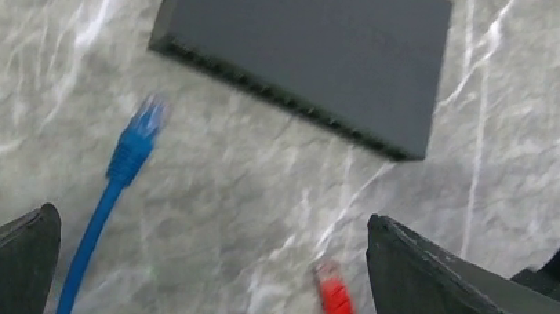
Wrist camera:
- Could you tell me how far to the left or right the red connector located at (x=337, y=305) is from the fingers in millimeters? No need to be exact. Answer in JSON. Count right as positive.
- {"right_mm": 60}
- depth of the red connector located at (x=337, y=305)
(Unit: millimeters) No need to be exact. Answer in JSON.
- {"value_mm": 279}
